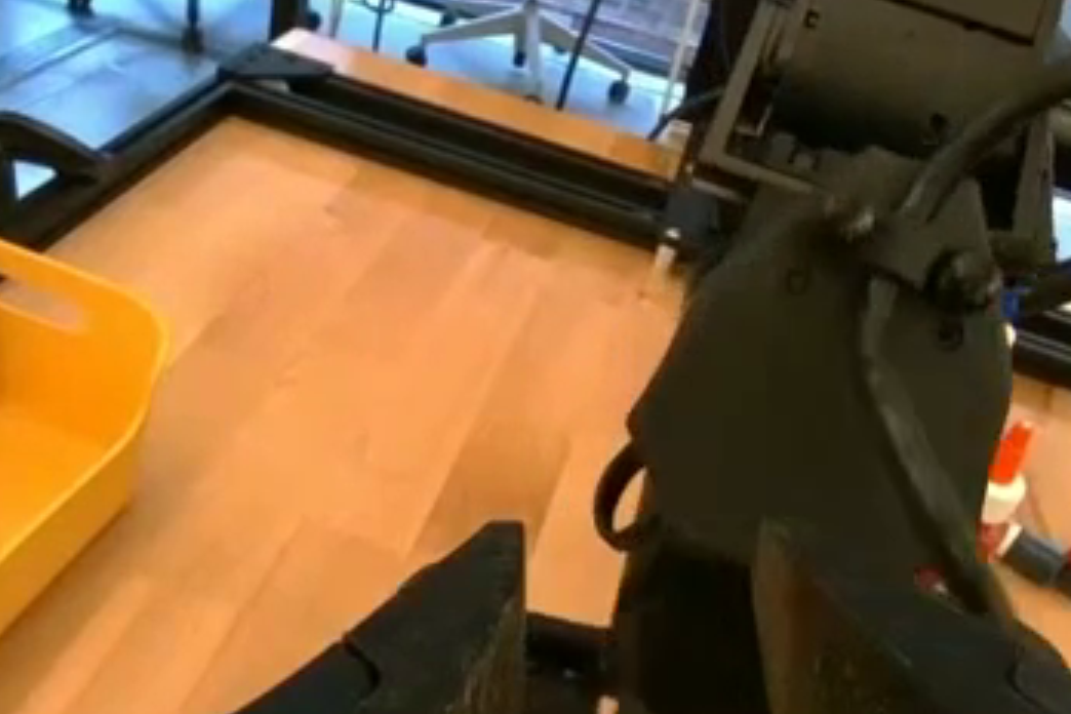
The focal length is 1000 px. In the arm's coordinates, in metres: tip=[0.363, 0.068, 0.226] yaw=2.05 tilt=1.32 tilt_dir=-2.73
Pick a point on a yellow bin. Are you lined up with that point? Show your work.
Yellow bin: at (44, 530)
Where the gripper would land if lowered straight down: below the picture
Offset right in the picture ~ -0.126 m
Offset up in the picture ~ 0.154 m
Picture right, in the arm's axes = (cos(yaw), sin(yaw)) = (cos(2.05), sin(2.05)) = (-0.461, 0.887)
Picture up, in the arm's axes = (-sin(yaw), cos(yaw)) = (-0.887, -0.461)
Move = offset right * picture right + offset up * picture up = -0.126 * (-0.461, 0.887) + 0.154 * (-0.887, -0.461) = (-0.079, -0.183) m
Target = tip + move = (0.363, 0.068) + (-0.079, -0.183) = (0.284, -0.115) m
Distance to move = sqrt((-0.079)**2 + (-0.183)**2) = 0.199 m
Lined up (within 0.02 m)? 0.199 >= 0.02, so no
